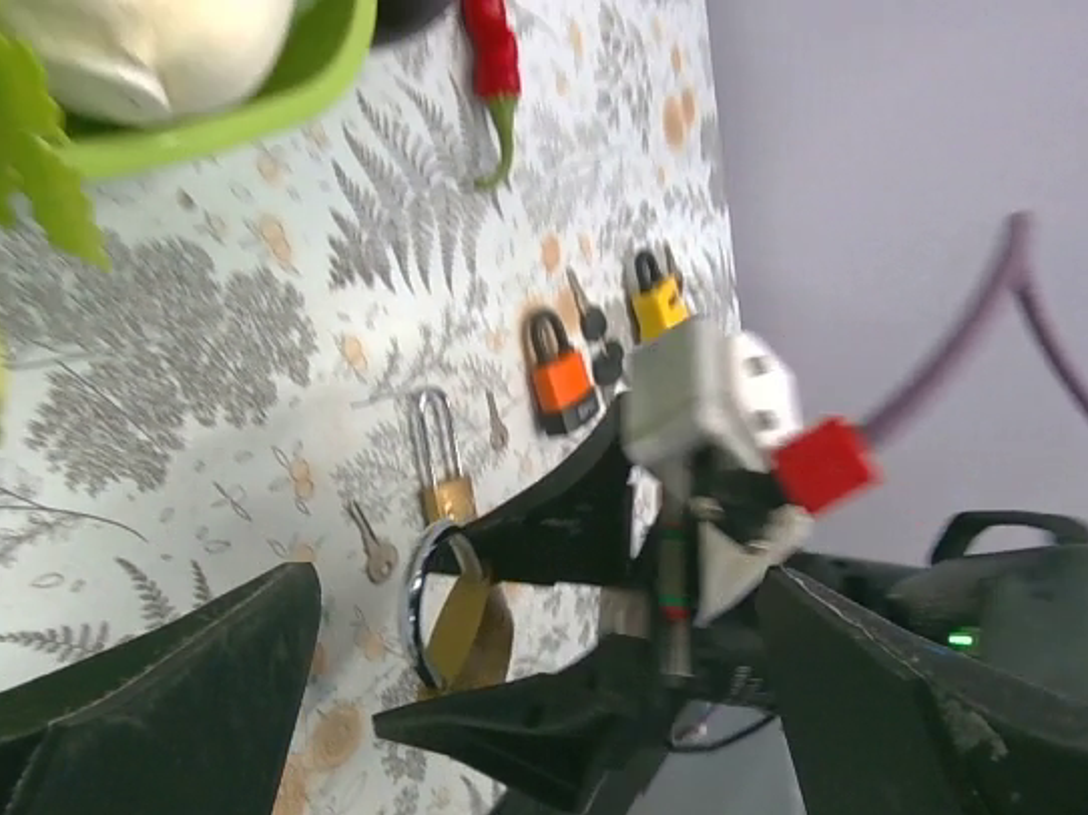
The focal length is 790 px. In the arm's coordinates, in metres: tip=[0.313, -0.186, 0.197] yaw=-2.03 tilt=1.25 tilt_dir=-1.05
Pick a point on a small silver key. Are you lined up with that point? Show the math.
Small silver key: at (382, 553)
Spot straight below the gripper: (46, 554)
Gap right in the image ≈ 0.148 m
Gap up in the image ≈ -0.005 m
Image right, in the arm's axes = (cos(yaw), sin(yaw)) = (cos(-2.03), sin(-2.03)) = (-0.443, -0.896)
Image up, in the arm's axes = (-sin(yaw), cos(yaw)) = (0.896, -0.443)
Move = gap right * image right + gap up * image up = 0.148 * (-0.443, -0.896) + (-0.005) * (0.896, -0.443) = (-0.070, -0.130) m
Goal = tip + move = (0.313, -0.186) + (-0.070, -0.130) = (0.243, -0.316) m
Length of the move = sqrt((-0.070)^2 + (-0.130)^2) = 0.148 m
Lined up (within 0.02 m)? 0.148 >= 0.02, so no
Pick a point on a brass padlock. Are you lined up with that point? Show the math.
Brass padlock: at (448, 490)
Spot straight below the gripper: (46, 554)
Gap right in the image ≈ 0.184 m
Gap up in the image ≈ 0.025 m
Image right, in the arm's axes = (cos(yaw), sin(yaw)) = (cos(-2.03), sin(-2.03)) = (-0.443, -0.896)
Image up, in the arm's axes = (-sin(yaw), cos(yaw)) = (0.896, -0.443)
Move = gap right * image right + gap up * image up = 0.184 * (-0.443, -0.896) + 0.025 * (0.896, -0.443) = (-0.059, -0.176) m
Goal = tip + move = (0.313, -0.186) + (-0.059, -0.176) = (0.254, -0.362) m
Length of the move = sqrt((-0.059)^2 + (-0.176)^2) = 0.186 m
Lined up (within 0.02 m)? 0.186 >= 0.02, so no
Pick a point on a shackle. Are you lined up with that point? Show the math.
Shackle: at (430, 406)
Spot straight below the gripper: (46, 554)
Gap right in the image ≈ 0.178 m
Gap up in the image ≈ 0.067 m
Image right, in the arm's axes = (cos(yaw), sin(yaw)) = (cos(-2.03), sin(-2.03)) = (-0.443, -0.896)
Image up, in the arm's axes = (-sin(yaw), cos(yaw)) = (0.896, -0.443)
Move = gap right * image right + gap up * image up = 0.178 * (-0.443, -0.896) + 0.067 * (0.896, -0.443) = (-0.019, -0.189) m
Goal = tip + move = (0.313, -0.186) + (-0.019, -0.189) = (0.294, -0.375) m
Length of the move = sqrt((-0.019)^2 + (-0.189)^2) = 0.190 m
Lined up (within 0.02 m)? 0.190 >= 0.02, so no
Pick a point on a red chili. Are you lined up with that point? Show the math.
Red chili: at (496, 81)
Spot straight below the gripper: (46, 554)
Gap right in the image ≈ 0.195 m
Gap up in the image ≈ 0.235 m
Image right, in the arm's axes = (cos(yaw), sin(yaw)) = (cos(-2.03), sin(-2.03)) = (-0.443, -0.896)
Image up, in the arm's axes = (-sin(yaw), cos(yaw)) = (0.896, -0.443)
Move = gap right * image right + gap up * image up = 0.195 * (-0.443, -0.896) + 0.235 * (0.896, -0.443) = (0.124, -0.279) m
Goal = tip + move = (0.313, -0.186) + (0.124, -0.279) = (0.437, -0.465) m
Length of the move = sqrt(0.124^2 + (-0.279)^2) = 0.305 m
Lined up (within 0.02 m)? 0.305 >= 0.02, so no
